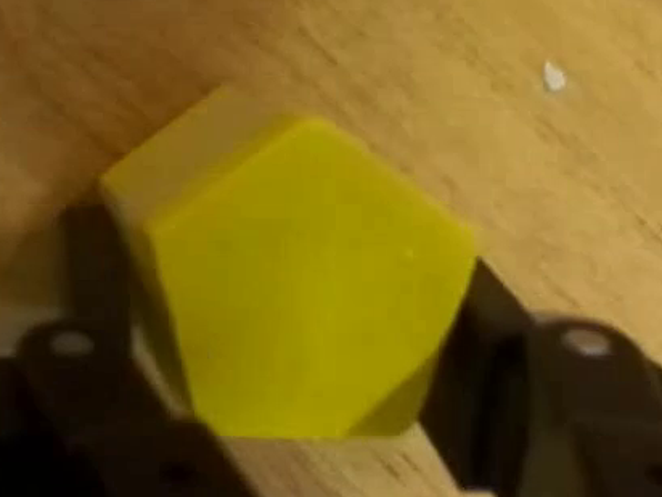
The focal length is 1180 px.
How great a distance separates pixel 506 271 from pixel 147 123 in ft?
0.216

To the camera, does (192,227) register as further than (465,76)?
No

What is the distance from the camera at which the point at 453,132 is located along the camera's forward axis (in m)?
0.192

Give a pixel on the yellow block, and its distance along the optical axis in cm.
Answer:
[310,280], 14.1 cm

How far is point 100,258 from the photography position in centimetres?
14.6

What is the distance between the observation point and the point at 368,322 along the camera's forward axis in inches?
5.67

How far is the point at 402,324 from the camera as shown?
0.478 ft

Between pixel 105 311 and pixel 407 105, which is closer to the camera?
pixel 105 311

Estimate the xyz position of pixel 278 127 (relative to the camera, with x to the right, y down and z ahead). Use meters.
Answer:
(-0.006, -0.014, 0.141)

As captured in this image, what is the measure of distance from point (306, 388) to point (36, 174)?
0.177 feet

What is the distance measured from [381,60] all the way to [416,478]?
7.0 cm

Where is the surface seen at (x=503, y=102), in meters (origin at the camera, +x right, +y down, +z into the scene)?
(0.026, -0.023, 0.195)

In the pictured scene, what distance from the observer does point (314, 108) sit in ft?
0.598

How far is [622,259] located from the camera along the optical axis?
21.0cm

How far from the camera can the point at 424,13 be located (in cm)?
18.6

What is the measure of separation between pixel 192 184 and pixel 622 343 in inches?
1.96

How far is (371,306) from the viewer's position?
144 mm
